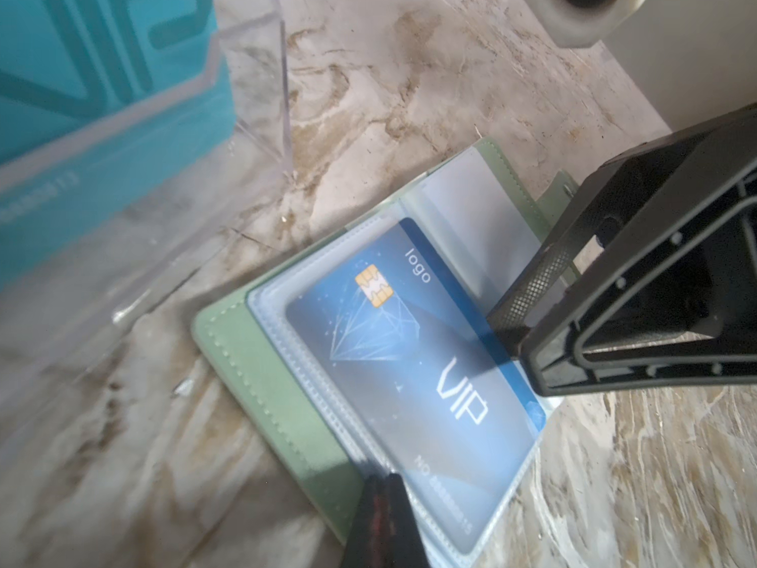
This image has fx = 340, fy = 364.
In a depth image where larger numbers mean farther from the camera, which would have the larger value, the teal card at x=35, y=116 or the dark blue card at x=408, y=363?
The dark blue card

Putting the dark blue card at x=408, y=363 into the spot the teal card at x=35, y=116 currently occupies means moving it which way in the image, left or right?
Left

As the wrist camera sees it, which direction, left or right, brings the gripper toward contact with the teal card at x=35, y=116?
Left

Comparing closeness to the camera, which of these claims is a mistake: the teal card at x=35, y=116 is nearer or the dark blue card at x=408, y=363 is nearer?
The dark blue card is nearer

